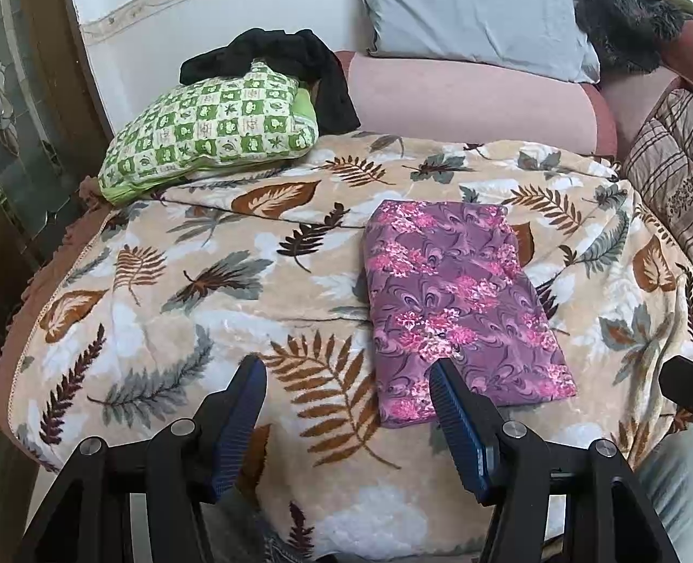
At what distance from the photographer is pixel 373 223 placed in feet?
1.438

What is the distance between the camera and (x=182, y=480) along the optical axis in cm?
5.8

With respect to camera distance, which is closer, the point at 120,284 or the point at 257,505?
the point at 257,505

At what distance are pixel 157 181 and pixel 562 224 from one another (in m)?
0.817

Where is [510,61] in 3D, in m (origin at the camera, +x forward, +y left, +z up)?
(0.640, -0.420, 0.566)

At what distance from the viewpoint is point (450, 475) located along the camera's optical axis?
0.881 ft

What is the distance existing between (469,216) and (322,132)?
1.423 ft

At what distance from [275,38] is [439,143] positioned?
466 millimetres

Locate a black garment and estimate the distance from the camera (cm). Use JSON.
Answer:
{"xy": [286, 61], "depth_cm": 65.3}

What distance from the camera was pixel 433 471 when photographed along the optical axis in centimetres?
27.2

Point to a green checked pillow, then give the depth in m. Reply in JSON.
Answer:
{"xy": [210, 132], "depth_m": 0.579}

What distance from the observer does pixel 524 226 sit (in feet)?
1.674

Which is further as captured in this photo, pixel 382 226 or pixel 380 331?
pixel 382 226

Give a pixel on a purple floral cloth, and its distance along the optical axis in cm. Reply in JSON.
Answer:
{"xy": [459, 305], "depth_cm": 34.5}

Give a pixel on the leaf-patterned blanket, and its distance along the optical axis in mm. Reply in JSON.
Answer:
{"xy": [189, 310], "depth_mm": 409}

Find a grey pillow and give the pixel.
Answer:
[475, 7]

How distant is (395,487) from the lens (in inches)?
10.50

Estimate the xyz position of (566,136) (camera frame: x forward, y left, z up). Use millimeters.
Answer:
(628, -537, 356)

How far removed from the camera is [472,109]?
65.1 cm

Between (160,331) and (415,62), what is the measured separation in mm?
793

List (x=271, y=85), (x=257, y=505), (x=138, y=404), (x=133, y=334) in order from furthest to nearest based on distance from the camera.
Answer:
(x=271, y=85)
(x=133, y=334)
(x=138, y=404)
(x=257, y=505)

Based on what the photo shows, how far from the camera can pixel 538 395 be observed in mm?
287
